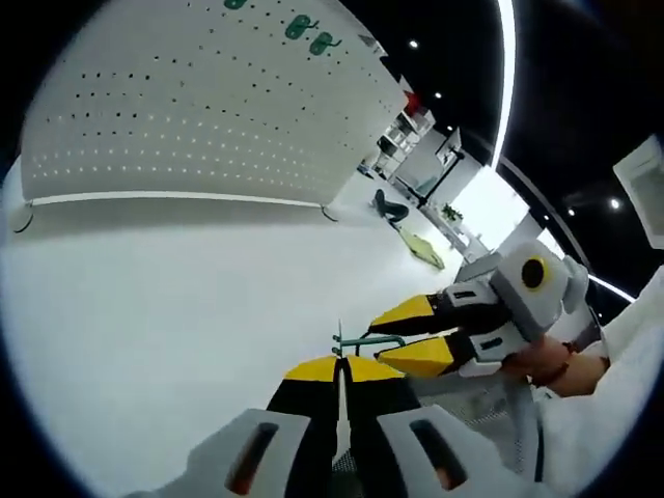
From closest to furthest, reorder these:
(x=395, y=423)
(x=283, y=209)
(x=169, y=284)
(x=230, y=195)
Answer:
(x=395, y=423)
(x=169, y=284)
(x=230, y=195)
(x=283, y=209)

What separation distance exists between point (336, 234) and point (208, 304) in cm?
35.3

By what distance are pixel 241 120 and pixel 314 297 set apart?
11.37 inches

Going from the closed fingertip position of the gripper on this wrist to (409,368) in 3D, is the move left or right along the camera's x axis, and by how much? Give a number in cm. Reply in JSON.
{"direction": "right", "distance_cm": 4.8}

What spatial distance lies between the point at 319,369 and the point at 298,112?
0.366 m

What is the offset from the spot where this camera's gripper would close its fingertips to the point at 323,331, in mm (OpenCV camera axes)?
(-16, 53, 155)

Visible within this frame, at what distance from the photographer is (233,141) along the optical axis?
280 mm

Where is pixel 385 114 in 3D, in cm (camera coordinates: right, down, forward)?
(11.2, -32.4, 42.8)

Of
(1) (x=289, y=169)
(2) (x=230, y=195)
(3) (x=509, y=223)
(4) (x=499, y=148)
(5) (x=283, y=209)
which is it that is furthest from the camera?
(3) (x=509, y=223)

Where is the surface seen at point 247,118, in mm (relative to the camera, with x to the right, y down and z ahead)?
(-134, -202, 262)

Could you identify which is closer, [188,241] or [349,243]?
[188,241]

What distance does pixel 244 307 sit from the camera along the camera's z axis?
0.234 m

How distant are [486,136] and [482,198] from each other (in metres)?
1.678

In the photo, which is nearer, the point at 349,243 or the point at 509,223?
the point at 349,243

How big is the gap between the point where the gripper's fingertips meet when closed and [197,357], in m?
0.141

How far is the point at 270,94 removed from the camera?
251 millimetres

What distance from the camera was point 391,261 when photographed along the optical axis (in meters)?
0.597

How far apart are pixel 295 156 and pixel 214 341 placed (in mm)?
344

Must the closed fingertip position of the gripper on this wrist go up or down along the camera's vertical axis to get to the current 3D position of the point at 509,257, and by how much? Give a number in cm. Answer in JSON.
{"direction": "up", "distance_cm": 4.7}

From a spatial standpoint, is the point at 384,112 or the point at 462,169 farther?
the point at 462,169

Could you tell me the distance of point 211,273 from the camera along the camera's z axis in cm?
23.6

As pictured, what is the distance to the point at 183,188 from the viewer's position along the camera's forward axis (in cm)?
27.6

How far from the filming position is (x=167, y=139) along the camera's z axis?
199mm

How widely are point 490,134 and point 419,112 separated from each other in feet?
5.575

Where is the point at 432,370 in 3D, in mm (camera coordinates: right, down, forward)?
(62, 76, 119)

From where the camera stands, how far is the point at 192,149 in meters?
0.241

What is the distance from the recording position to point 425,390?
26.7 centimetres
